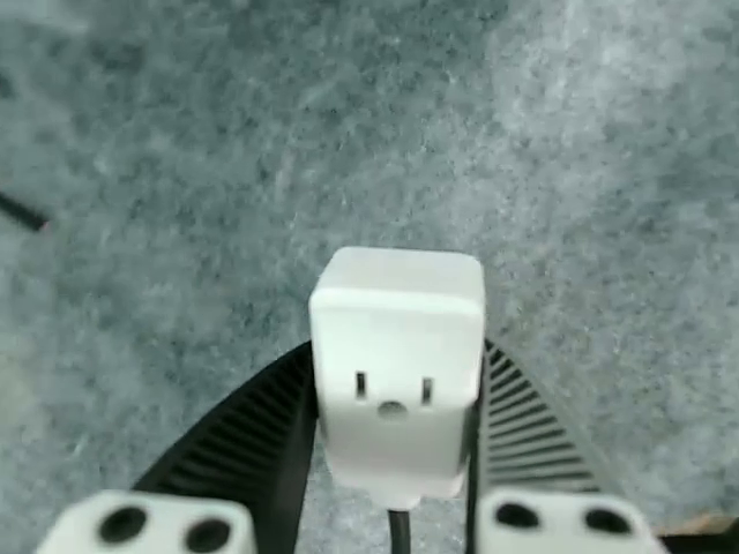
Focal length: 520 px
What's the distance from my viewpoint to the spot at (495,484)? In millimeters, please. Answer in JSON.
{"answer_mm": 80}
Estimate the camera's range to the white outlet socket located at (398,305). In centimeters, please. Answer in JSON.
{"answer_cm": 9.5}
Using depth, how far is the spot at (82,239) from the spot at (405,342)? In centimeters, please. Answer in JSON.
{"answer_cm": 9.8}
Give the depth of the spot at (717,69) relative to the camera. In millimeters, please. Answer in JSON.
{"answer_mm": 116}
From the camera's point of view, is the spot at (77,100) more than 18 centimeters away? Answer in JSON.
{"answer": false}
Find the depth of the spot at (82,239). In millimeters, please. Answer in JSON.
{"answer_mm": 142}
